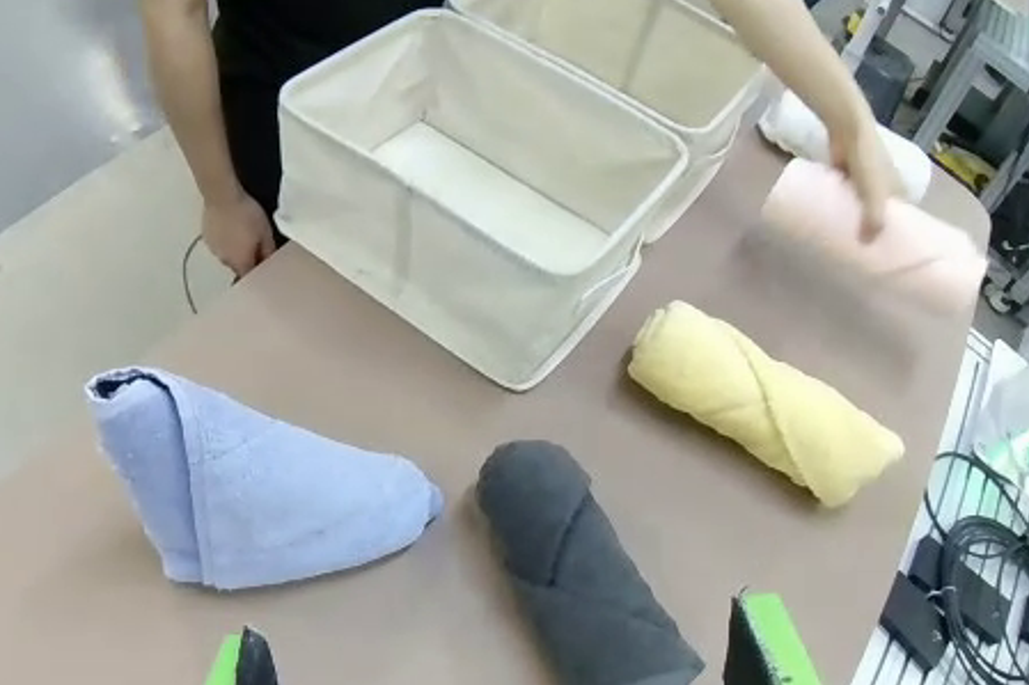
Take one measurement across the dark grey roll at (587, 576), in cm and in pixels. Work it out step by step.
True size ≈ 7.6 cm
Opposite edges: (527, 614), (627, 553)
Size in pixels = √((627 - 527)² + (614 - 553)²) = 117 px
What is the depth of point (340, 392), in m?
0.64
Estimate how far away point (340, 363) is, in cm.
65.4
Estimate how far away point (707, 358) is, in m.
0.62
